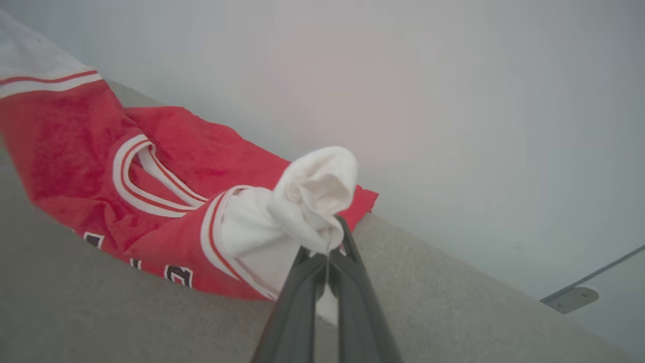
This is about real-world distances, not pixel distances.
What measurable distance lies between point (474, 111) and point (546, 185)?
147 millimetres

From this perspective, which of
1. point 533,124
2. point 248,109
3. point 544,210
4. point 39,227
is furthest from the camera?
point 248,109

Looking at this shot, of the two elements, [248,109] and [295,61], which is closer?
[295,61]

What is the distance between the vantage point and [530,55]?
26.5 centimetres

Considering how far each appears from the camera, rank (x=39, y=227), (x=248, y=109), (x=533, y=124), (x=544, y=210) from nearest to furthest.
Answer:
(x=39, y=227) < (x=533, y=124) < (x=544, y=210) < (x=248, y=109)

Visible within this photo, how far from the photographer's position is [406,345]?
22.3 centimetres

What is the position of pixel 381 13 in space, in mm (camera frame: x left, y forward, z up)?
(-71, 295, 198)

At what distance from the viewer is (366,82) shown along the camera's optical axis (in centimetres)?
34.8

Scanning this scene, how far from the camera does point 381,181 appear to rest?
43.5 cm

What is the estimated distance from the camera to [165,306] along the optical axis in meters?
0.201

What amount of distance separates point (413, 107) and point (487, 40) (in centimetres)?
10.7

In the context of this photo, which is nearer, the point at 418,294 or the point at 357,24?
the point at 418,294

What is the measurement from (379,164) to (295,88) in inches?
7.18

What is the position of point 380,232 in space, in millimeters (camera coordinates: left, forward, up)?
(-75, 319, -65)

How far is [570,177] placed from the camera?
12.48 inches

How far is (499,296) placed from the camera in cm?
29.3

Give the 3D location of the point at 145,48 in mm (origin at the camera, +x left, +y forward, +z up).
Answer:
(330, 462, 249)

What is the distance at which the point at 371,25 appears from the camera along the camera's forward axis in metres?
0.306

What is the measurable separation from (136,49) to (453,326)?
0.669m

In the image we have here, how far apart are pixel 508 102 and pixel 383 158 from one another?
176 mm

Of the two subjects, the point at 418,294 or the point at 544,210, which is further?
the point at 544,210

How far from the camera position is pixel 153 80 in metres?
0.504
